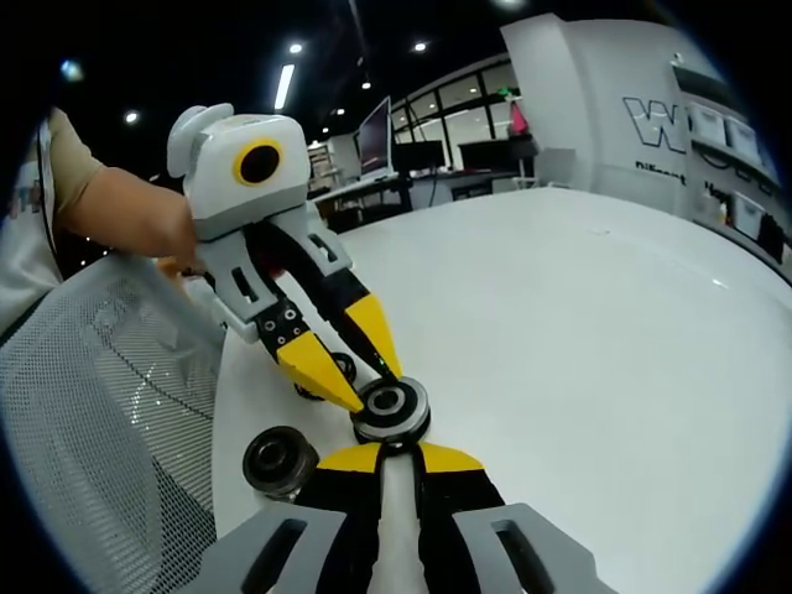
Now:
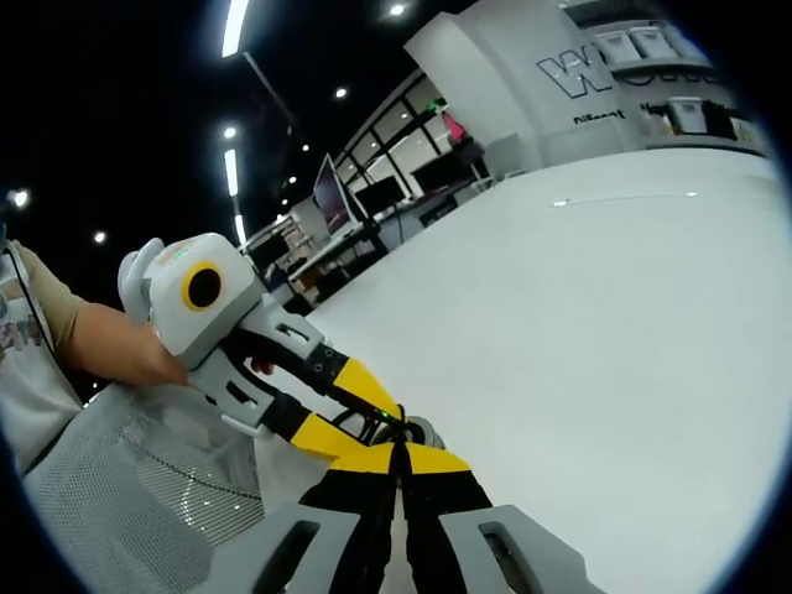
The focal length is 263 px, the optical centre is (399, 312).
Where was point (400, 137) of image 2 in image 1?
[461, 109]
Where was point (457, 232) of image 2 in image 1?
[489, 216]
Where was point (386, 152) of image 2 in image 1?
[442, 117]
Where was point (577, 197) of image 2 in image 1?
[617, 233]
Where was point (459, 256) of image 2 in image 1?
[486, 240]
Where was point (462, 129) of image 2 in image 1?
[525, 124]
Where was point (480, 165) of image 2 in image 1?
[529, 164]
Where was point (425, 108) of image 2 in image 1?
[496, 91]
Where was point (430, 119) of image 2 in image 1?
[497, 103]
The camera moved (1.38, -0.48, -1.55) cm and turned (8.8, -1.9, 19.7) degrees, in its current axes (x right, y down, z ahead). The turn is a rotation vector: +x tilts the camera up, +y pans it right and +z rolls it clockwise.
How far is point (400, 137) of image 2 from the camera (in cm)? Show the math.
In image 1: (461, 109)
Lens distortion: too large to triangulate
Depth ≈ 299.7 cm
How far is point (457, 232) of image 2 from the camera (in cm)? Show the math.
In image 1: (489, 216)
Lens distortion: too large to triangulate
Depth ≈ 54.1 cm
